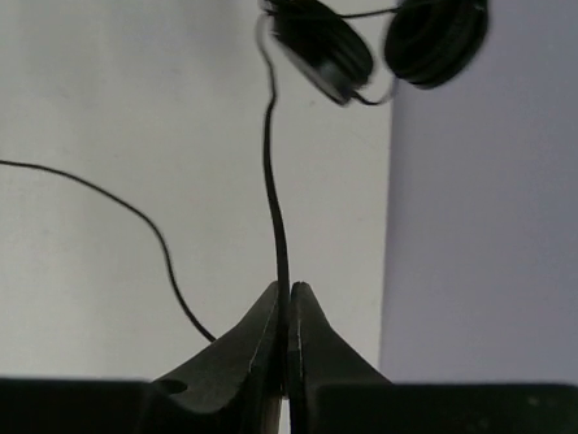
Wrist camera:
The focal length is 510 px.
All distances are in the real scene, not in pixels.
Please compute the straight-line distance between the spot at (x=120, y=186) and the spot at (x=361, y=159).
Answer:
I get 33.4 centimeters.
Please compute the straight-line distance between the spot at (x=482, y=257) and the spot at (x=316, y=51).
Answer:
I get 42.8 centimeters.
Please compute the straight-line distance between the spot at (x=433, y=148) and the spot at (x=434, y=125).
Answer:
I get 3.0 centimeters.
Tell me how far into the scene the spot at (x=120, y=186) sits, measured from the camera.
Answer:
Approximately 40.1 centimeters.
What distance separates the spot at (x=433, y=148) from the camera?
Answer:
Depth: 66.2 centimeters.
